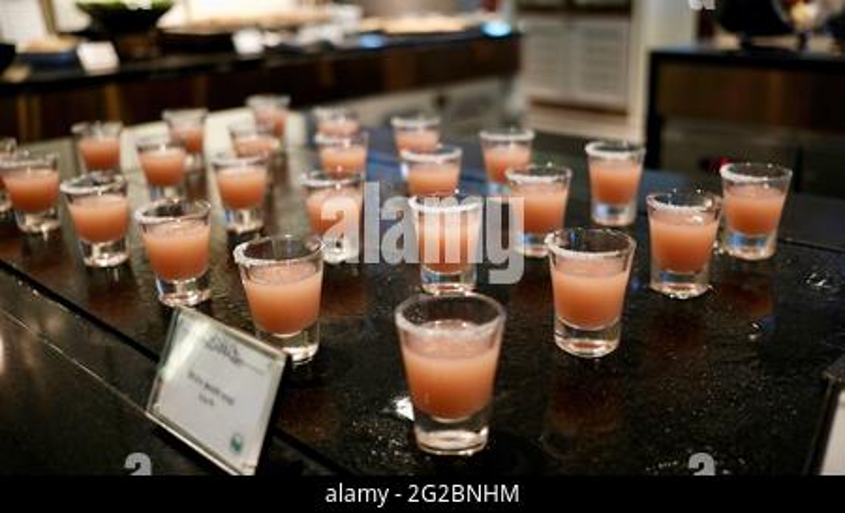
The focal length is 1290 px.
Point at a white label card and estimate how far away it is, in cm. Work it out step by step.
Position in the image: (216, 389)
Opposite edges: (186, 309), (248, 474)
Apparent size = sqrt((248 - 186)^2 + (474 - 309)^2) = 176 px
Actual size ≈ 7.7 cm
Depth = focal length * actual size / apparent size = 1290 * 7.7 / 176 = 56.4 cm
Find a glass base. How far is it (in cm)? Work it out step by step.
Position in the image: (451, 433)
Opposite edges: (414, 433), (489, 433)
Apparent size = 489 - 414 = 75 px
Actual size ≈ 3.2 cm
Depth = focal length * actual size / apparent size = 1290 * 3.2 / 75 = 55.0 cm
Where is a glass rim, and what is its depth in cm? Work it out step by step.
Position in the image: (445, 299)
Opposite edges: (395, 312), (506, 312)
Apparent size = 506 - 395 = 111 px
Actual size ≈ 4.9 cm
Depth = focal length * actual size / apparent size = 1290 * 4.9 / 111 = 56.9 cm
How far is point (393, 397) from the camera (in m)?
0.601
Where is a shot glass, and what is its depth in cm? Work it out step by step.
Position in the image: (451, 369)
Opposite edges: (449, 295), (453, 455)
Apparent size = sqrt((453 - 449)^2 + (455 - 295)^2) = 160 px
Actual size ≈ 6.9 cm
Depth = focal length * actual size / apparent size = 1290 * 6.9 / 160 = 55.6 cm
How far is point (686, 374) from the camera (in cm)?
61.0
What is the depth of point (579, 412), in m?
0.577
